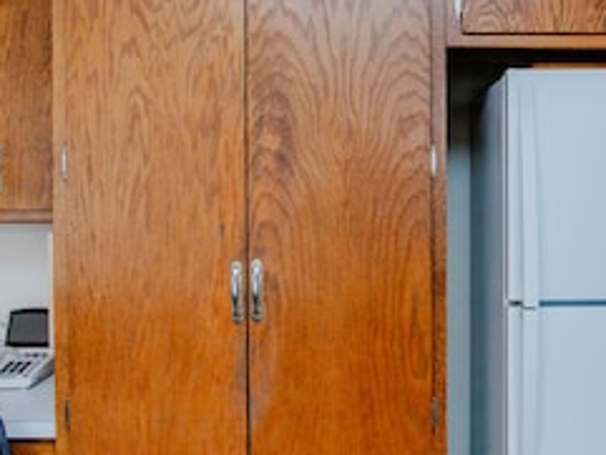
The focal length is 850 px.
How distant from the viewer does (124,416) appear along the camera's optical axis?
2.19 m

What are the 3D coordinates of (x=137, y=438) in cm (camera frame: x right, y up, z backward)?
(-41, -52, -219)

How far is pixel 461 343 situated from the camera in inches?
108

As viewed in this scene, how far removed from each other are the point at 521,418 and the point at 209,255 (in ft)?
2.80

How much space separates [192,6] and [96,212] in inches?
22.4

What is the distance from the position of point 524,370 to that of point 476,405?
0.56 m

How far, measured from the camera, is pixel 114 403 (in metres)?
2.19

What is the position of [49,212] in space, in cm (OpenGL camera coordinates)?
(-75, 5, -256)

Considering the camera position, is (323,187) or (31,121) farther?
(31,121)

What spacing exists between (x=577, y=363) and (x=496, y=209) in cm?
42

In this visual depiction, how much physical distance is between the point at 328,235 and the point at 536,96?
0.61 meters

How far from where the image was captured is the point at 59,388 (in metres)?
2.20

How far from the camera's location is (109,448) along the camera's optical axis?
2.20 metres

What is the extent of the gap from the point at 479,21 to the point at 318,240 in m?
0.68

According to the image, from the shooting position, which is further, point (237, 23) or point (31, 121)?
point (31, 121)

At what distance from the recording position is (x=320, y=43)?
209 centimetres

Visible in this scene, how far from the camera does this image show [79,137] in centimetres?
215

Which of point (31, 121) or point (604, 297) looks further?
point (31, 121)

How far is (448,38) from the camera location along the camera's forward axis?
207 centimetres

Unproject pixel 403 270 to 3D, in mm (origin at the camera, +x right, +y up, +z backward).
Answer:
(254, -105, -2119)

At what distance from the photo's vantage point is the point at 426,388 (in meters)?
2.14
